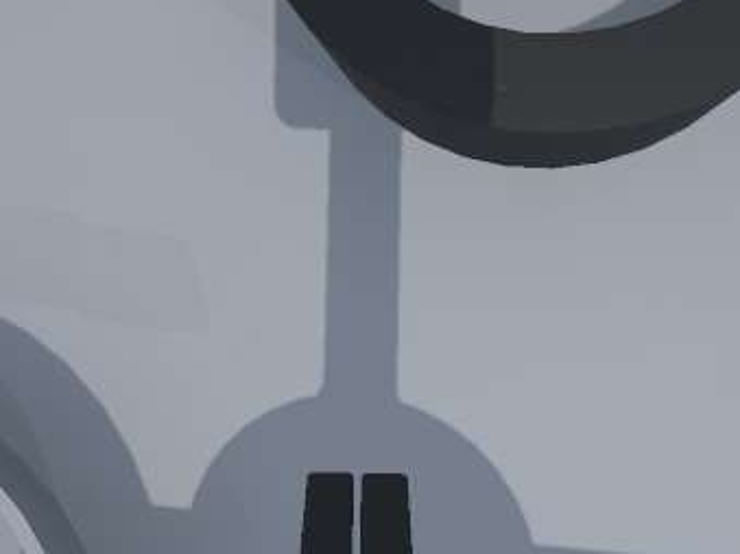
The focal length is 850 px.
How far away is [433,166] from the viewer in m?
0.18

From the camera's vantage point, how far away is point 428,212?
17.9 cm

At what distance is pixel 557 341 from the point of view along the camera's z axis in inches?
6.90

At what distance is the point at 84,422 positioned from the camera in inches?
7.51

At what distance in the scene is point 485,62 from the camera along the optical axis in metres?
0.13

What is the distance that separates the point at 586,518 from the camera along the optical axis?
0.17 m

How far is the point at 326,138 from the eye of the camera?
0.596 feet

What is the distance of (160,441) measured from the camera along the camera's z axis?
0.19m

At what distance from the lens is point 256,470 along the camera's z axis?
0.607 feet
